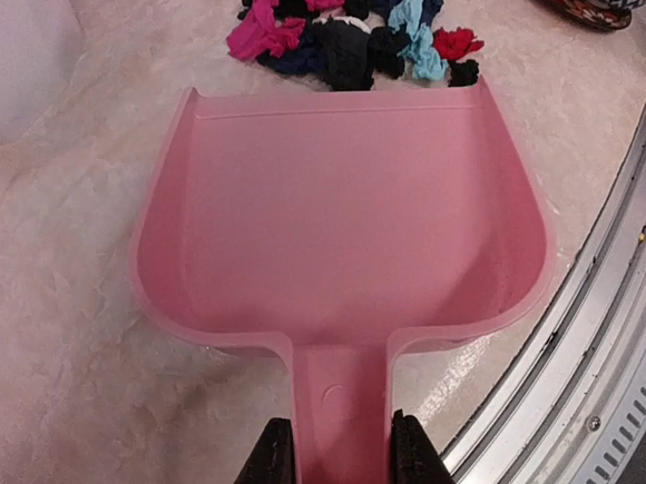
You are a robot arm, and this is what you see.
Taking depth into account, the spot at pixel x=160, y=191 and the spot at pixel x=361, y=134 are 0.086 meters apart.
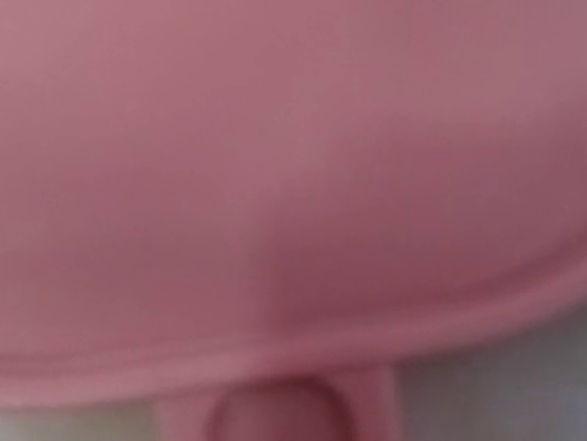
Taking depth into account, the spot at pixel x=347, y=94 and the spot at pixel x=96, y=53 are 0.024 meters apart.
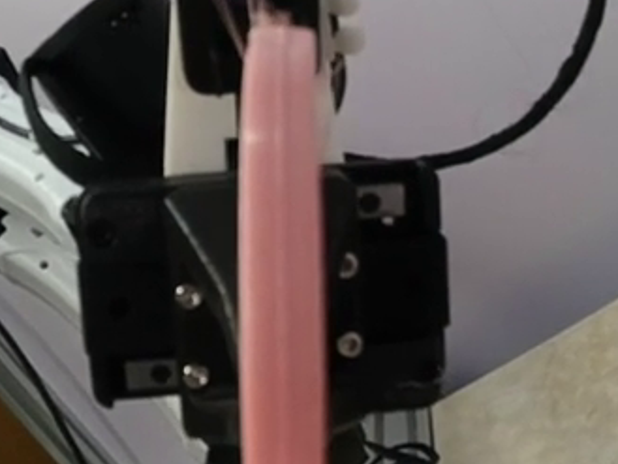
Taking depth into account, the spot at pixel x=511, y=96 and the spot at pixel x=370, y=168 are 0.459 meters apart.
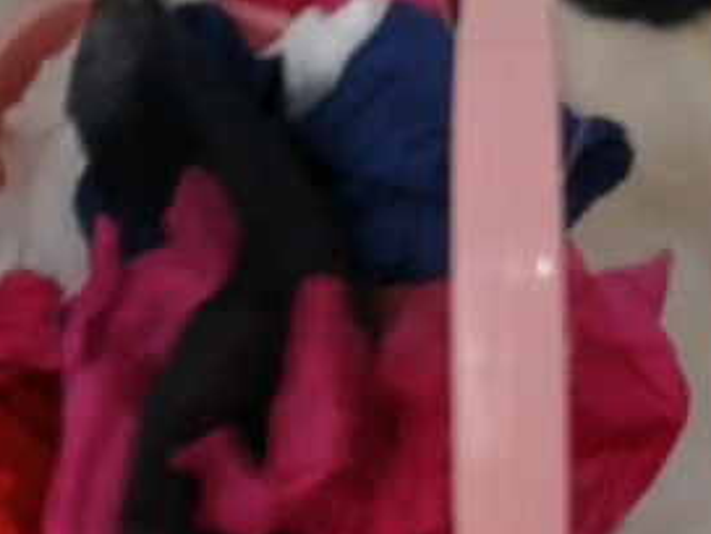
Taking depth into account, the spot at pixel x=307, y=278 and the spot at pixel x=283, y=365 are 0.014 meters apart.
